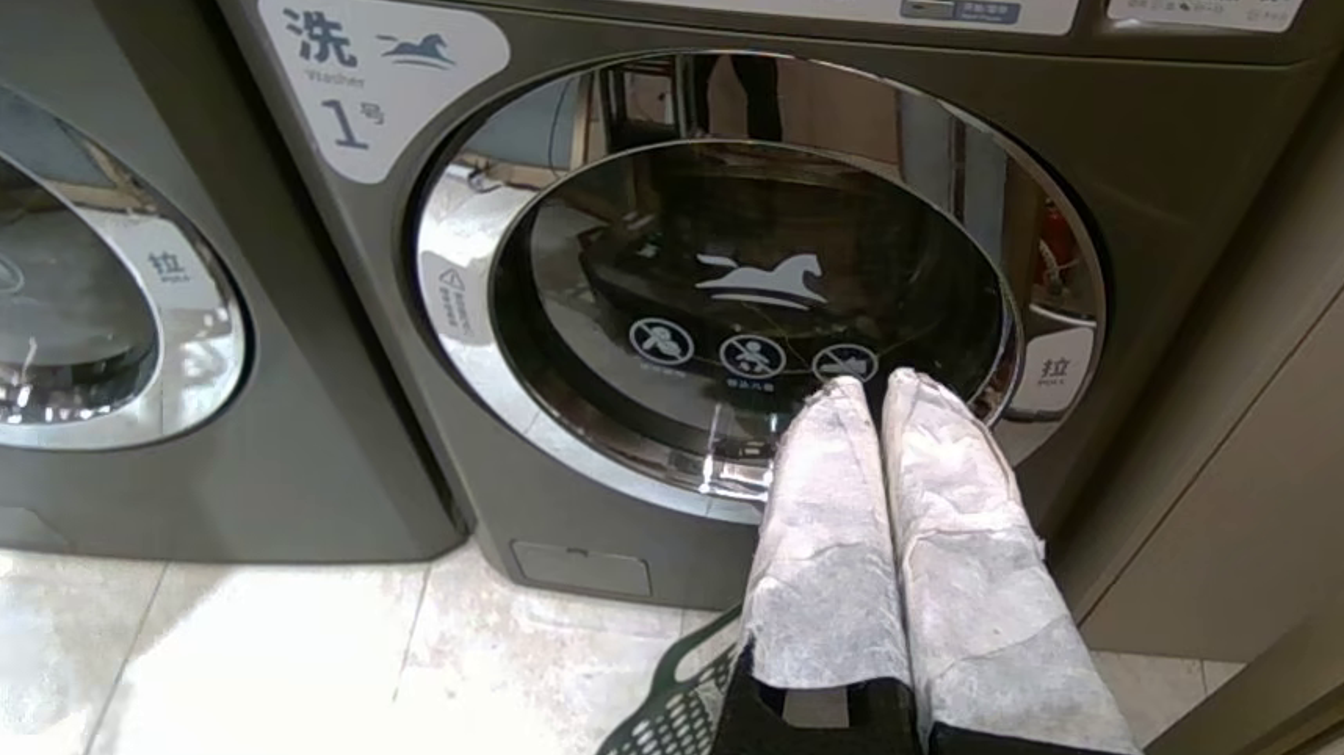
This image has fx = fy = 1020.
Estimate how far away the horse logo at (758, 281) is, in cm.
75.3
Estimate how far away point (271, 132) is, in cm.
73.6
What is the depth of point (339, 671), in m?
1.211
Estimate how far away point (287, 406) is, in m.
0.976
